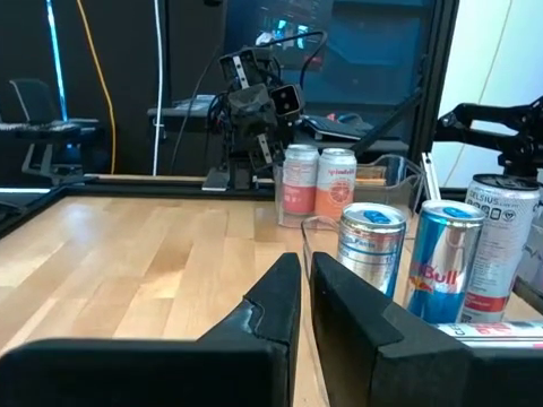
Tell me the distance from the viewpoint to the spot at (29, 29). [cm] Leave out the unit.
220.0
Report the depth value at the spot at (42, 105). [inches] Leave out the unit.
90.7
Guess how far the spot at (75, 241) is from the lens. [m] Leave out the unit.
0.567
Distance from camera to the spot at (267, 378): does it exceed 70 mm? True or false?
false
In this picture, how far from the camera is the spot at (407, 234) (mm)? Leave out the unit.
649
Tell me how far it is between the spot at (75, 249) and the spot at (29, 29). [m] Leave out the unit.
2.340
